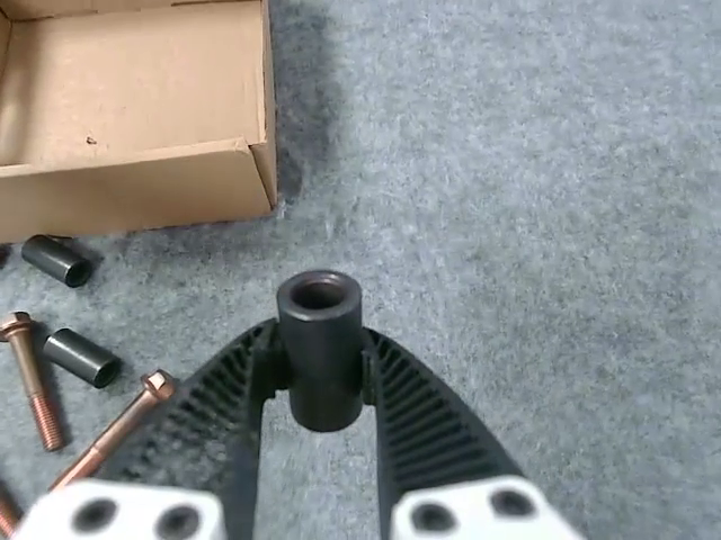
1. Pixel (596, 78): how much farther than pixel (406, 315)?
Roughly 0.053 meters
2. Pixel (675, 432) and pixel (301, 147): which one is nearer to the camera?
Pixel (675, 432)
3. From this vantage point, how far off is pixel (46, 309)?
Roughly 0.289 meters
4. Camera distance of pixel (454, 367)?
Roughly 0.264 meters
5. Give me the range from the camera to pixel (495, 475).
Roughly 0.084 meters
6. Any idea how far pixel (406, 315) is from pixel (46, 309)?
Roughly 0.202 meters
